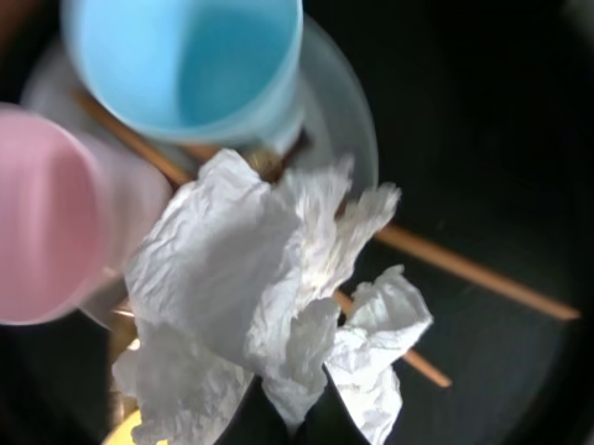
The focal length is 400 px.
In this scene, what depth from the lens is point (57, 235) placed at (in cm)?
15.0

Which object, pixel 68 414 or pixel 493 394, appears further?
pixel 68 414

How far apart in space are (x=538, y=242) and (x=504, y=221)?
21 millimetres

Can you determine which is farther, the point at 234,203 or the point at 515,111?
the point at 515,111

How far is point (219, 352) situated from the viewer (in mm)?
116

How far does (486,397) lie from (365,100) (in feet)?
0.563

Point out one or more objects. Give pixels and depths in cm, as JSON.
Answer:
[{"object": "chopsticks", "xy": [482, 278], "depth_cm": 21.1}, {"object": "crumpled white napkin", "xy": [258, 291], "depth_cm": 11.8}, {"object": "round black tray", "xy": [519, 137], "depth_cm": 20.3}, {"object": "grey plate", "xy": [333, 118], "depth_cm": 20.4}]

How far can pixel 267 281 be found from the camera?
0.118m

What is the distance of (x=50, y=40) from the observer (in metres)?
0.220

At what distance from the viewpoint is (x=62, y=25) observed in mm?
214

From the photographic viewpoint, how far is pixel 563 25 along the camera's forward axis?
0.607ft

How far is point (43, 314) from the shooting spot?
141mm

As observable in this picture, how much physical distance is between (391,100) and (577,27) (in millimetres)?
89

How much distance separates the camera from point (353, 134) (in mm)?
209

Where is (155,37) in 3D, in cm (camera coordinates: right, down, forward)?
(-5.9, -7.7, 16.6)

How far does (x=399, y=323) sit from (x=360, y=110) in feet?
0.384

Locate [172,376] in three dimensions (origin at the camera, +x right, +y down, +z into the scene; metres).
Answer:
(-0.038, 0.047, 0.121)

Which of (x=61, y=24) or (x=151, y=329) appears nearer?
(x=151, y=329)
